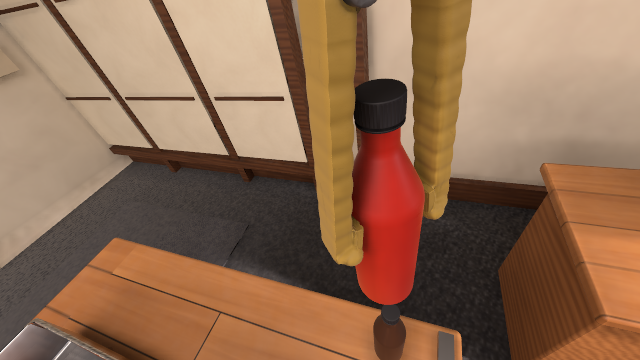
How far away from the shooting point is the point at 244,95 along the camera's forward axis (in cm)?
175.8

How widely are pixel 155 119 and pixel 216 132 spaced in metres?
0.626

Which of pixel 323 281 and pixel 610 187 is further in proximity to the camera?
pixel 323 281

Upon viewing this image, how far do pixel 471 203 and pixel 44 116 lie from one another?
3720 millimetres

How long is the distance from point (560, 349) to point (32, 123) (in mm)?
3777

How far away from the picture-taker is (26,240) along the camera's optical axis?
2.305 meters

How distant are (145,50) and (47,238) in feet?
6.643

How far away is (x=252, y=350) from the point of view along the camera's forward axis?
606 mm

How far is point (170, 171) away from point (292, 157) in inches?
64.03

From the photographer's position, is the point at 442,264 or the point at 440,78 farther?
the point at 442,264

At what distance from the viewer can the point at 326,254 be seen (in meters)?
1.768

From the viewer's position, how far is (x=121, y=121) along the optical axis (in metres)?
2.445

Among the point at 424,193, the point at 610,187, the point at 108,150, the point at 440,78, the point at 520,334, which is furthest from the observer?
the point at 108,150

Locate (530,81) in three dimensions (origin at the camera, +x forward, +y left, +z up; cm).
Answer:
(129.1, -106.2, 49.7)

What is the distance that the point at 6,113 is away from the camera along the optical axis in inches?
83.16

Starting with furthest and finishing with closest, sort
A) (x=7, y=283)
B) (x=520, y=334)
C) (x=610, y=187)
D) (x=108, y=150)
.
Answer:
(x=108, y=150)
(x=7, y=283)
(x=520, y=334)
(x=610, y=187)

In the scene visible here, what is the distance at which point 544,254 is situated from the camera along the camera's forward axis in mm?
991

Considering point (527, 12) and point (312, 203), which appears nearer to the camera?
point (527, 12)

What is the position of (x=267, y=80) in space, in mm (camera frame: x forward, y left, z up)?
(1617, 332, 629)

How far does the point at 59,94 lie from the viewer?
94.82 inches

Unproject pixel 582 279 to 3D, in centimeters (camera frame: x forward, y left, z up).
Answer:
(69.2, -71.0, -26.9)

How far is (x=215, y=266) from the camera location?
79.1 cm

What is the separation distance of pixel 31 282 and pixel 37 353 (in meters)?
2.137
